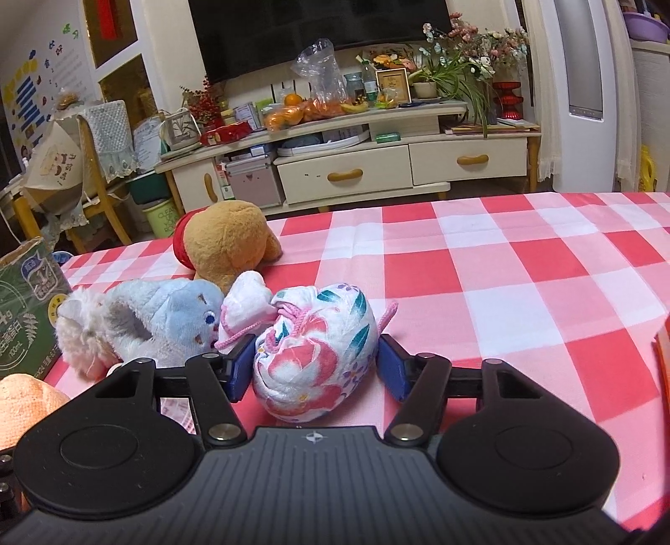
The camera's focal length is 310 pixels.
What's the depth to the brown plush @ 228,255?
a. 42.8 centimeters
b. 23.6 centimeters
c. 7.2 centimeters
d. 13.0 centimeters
b

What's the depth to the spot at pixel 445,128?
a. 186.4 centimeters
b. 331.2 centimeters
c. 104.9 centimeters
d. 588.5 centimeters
c

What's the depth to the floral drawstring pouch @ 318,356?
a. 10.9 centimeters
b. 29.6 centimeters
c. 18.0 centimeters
a

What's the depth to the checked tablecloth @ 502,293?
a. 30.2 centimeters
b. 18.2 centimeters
b

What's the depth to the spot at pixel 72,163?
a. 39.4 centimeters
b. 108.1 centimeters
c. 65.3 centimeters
b

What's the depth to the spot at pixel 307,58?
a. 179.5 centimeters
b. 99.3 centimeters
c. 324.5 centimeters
b

